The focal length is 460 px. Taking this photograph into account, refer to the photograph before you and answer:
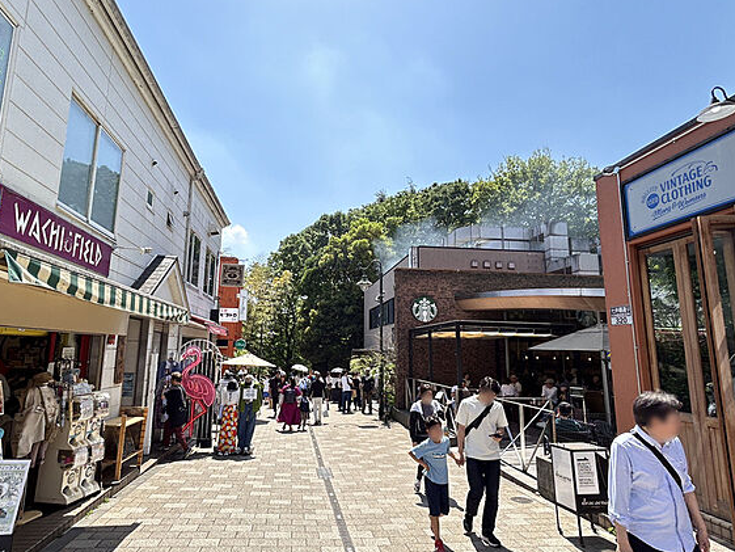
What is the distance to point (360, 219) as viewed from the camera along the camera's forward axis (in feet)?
124

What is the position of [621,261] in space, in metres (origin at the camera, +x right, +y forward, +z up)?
(3.67, 7.07, 0.21)

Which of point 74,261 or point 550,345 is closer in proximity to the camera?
point 74,261

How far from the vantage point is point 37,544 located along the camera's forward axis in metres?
4.51

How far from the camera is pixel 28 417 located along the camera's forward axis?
4.93 m

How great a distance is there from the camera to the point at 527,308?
60.6 ft

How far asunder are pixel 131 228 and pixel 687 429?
896 cm

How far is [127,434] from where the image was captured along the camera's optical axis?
302 inches

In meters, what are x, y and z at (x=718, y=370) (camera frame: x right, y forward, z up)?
(3.91, 5.52, -1.07)

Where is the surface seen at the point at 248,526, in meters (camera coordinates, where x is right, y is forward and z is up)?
(-1.51, 5.58, -3.12)

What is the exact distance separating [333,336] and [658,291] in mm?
25721

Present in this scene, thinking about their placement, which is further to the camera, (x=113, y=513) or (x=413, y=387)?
(x=413, y=387)

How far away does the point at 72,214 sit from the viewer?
5961mm

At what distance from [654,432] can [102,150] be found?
25.8ft

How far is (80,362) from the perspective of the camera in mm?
6706

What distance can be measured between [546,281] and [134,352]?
17.4m

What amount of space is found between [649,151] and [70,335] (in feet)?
28.4

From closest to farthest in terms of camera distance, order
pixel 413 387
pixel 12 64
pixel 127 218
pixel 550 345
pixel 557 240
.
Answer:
pixel 12 64 < pixel 127 218 < pixel 550 345 < pixel 413 387 < pixel 557 240

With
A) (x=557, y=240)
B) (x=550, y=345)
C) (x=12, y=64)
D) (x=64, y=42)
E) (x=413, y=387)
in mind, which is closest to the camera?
(x=12, y=64)

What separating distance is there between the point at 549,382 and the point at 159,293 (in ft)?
36.4

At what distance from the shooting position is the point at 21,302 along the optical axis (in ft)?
14.8

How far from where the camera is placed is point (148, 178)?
8911 mm

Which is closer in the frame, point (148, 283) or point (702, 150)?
point (702, 150)
